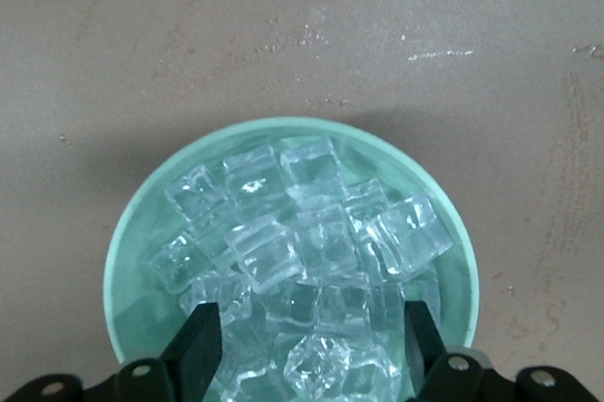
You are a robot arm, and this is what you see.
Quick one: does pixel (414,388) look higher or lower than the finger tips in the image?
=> Lower.
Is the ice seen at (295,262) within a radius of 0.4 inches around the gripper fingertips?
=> Nope.
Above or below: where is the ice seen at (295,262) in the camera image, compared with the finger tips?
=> Above.
